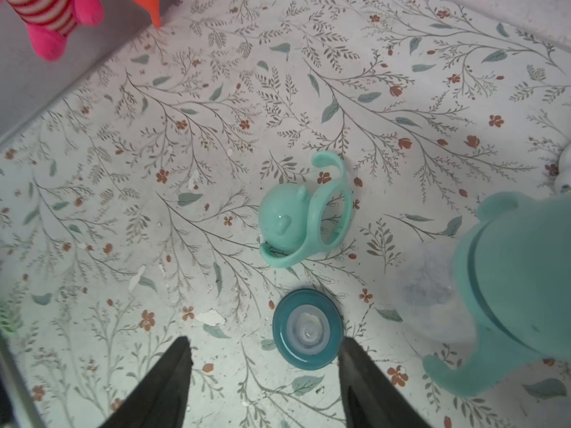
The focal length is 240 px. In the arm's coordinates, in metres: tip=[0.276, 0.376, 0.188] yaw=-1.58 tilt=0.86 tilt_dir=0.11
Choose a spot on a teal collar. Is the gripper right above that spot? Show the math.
Teal collar: at (306, 328)
Going straight down, the gripper lands at: (287, 335)
Offset right in the image ≈ 0.018 m
Offset up in the image ≈ 0.006 m
Image right, in the arm's axes = (cos(yaw), sin(yaw)) = (cos(-1.58), sin(-1.58)) = (-0.009, -1.000)
Image up, in the arm's axes = (-sin(yaw), cos(yaw)) = (1.000, -0.009)
Move = offset right · image right + offset up · image up = 0.018 · (-0.009, -1.000) + 0.006 · (1.000, -0.009) = (0.006, -0.018) m
New position = tip + move = (0.276, 0.376) + (0.006, -0.018) = (0.282, 0.358) m
Length of the move = √(0.006² + (-0.018)²) = 0.019 m
Lined up (within 0.02 m)? 0.019 < 0.02, so yes
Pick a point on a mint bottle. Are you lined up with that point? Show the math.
Mint bottle: at (541, 287)
Going straight down, the gripper lands at: (287, 335)
Offset right in the image ≈ 0.112 m
Offset up in the image ≈ 0.024 m
Image right, in the arm's axes = (cos(yaw), sin(yaw)) = (cos(-1.58), sin(-1.58)) = (-0.009, -1.000)
Image up, in the arm's axes = (-sin(yaw), cos(yaw)) = (1.000, -0.009)
Move = offset right · image right + offset up · image up = 0.112 · (-0.009, -1.000) + 0.024 · (1.000, -0.009) = (0.023, -0.112) m
New position = tip + move = (0.276, 0.376) + (0.023, -0.112) = (0.299, 0.264) m
Length of the move = √(0.023² + (-0.112)²) = 0.114 m
Lined up (within 0.02 m)? 0.114 ≥ 0.02, so no
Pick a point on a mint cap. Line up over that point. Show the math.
Mint cap: at (281, 222)
Going straight down, the gripper lands at: (287, 335)
Offset right in the image ≈ -0.003 m
Offset up in the image ≈ 0.094 m
Image right, in the arm's axes = (cos(yaw), sin(yaw)) = (cos(-1.58), sin(-1.58)) = (-0.009, -1.000)
Image up, in the arm's axes = (-sin(yaw), cos(yaw)) = (1.000, -0.009)
Move = offset right · image right + offset up · image up = -0.003 · (-0.009, -1.000) + 0.094 · (1.000, -0.009) = (0.094, 0.002) m
New position = tip + move = (0.276, 0.376) + (0.094, 0.002) = (0.370, 0.378) m
Length of the move = √(0.094² + 0.002²) = 0.094 m
Lined up already (within 0.02 m)? 0.094 ≥ 0.02, so no
